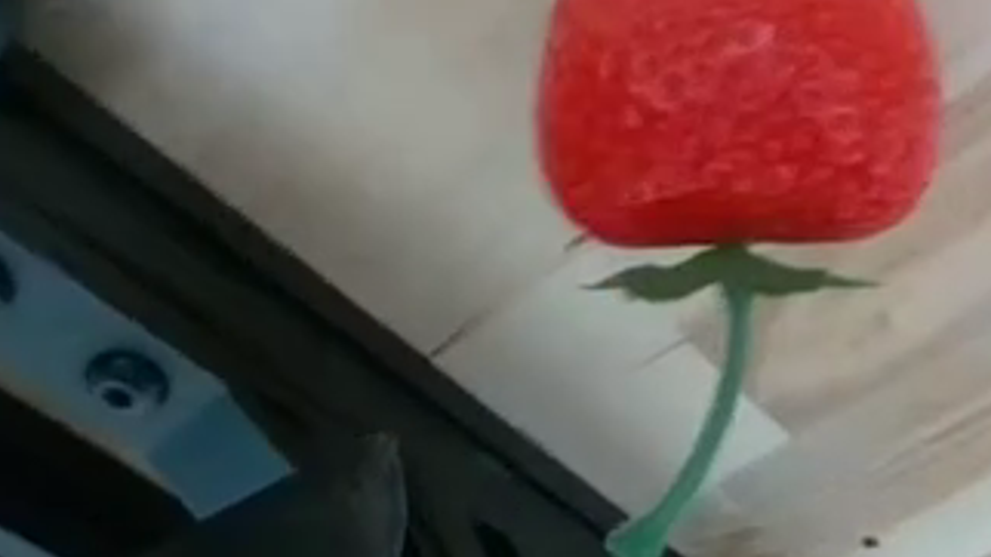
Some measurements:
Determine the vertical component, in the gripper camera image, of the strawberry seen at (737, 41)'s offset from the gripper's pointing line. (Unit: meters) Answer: 0.047 m up
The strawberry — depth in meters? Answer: roughly 0.084 m
